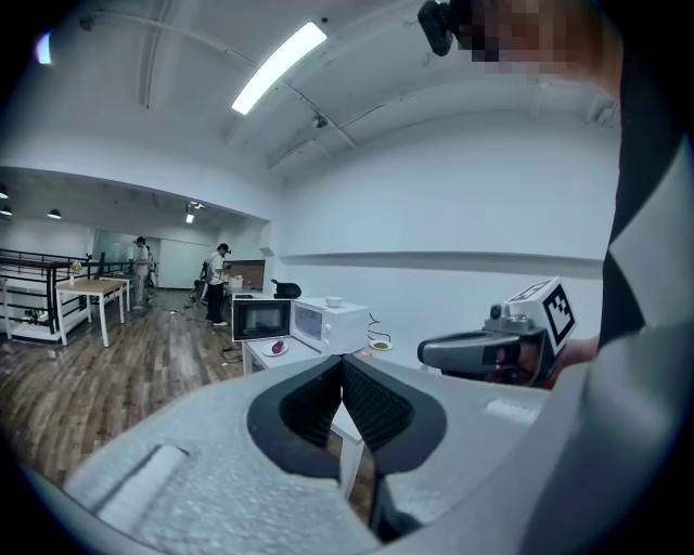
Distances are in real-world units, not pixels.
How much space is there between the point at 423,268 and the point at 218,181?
3.190m

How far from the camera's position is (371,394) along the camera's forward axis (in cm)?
7.1

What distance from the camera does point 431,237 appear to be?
4.676ft

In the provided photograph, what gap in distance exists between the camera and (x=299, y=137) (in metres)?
2.077

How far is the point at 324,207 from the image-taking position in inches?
90.24

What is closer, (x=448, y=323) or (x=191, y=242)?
(x=448, y=323)

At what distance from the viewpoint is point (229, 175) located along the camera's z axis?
85.13 inches

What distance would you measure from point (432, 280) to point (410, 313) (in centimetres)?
41.1

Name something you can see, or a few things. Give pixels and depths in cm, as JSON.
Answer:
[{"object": "eggplant", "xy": [279, 348], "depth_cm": 79.3}, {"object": "microwave", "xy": [329, 322], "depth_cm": 76.5}]

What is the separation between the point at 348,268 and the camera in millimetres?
2114

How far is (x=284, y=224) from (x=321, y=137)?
1.620 meters

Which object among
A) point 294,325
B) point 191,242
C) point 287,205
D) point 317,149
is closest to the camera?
point 294,325

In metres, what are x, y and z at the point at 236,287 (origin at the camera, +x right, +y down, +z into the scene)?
(-2.416, 0.299, 3.343)

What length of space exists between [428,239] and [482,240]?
478 mm

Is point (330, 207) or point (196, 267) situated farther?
point (196, 267)

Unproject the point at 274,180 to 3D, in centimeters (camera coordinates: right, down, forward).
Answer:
(-135.9, -187.4, 286.0)

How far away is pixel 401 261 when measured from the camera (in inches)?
67.04

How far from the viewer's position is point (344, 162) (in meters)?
2.119
